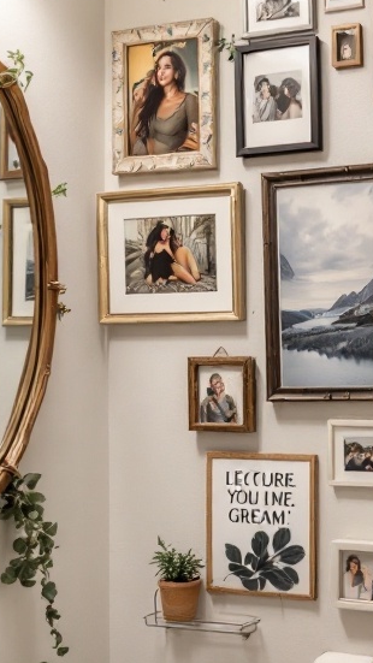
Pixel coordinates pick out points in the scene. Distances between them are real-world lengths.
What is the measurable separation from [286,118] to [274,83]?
0.22ft

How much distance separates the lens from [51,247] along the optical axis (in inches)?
70.6

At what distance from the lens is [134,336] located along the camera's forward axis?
79.7 inches

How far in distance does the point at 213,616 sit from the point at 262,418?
0.39 metres

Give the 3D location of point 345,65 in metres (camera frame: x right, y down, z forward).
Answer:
(0.28, -0.46, 1.84)

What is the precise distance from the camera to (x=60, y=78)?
1.92 metres

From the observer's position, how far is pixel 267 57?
6.24 feet

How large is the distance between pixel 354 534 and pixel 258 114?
0.77m

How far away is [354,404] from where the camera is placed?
5.96 ft

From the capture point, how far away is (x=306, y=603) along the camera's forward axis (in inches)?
72.3

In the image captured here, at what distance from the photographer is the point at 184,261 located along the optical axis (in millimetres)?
1961

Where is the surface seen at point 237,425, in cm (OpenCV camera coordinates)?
(9, 17, 190)

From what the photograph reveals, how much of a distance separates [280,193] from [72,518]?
0.71m

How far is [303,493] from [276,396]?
0.60 feet

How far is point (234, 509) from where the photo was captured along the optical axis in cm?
190

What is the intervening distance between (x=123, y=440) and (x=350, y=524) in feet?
1.59

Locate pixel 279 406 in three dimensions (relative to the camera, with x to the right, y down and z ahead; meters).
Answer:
(0.17, 0.14, 1.89)

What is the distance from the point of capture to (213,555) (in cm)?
192
